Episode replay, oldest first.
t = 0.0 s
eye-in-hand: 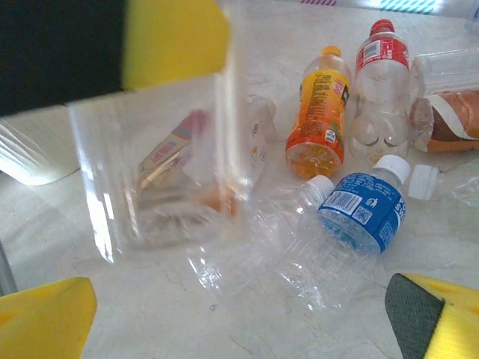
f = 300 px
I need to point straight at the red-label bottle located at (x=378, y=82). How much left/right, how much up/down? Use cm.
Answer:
To aim the arm at the red-label bottle located at (x=378, y=82), jog it 16.0 centimeters to the right and 2.6 centimeters up.
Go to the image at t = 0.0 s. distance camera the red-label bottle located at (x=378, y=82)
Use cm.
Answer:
The red-label bottle located at (x=378, y=82) has a depth from the camera of 33.4 centimeters.
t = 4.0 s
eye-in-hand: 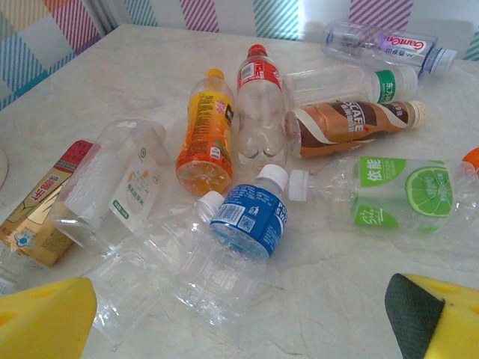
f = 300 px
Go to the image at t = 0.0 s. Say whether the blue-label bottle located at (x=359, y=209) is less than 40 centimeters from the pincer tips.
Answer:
Yes
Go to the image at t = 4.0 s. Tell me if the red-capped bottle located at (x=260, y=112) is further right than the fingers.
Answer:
Yes
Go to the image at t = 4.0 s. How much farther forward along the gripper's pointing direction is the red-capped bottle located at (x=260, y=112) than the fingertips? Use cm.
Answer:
The along-axis distance from the fingertips to the red-capped bottle located at (x=260, y=112) works out to 28.5 centimeters.
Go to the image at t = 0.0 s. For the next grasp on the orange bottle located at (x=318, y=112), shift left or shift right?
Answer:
Horizontally, the orange bottle located at (x=318, y=112) is offset from the gripper to the right.
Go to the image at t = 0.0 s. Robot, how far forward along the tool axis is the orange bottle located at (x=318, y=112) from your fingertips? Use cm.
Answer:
For the fingertips to be even with the orange bottle located at (x=318, y=112), the arm must advance 25.3 centimeters.
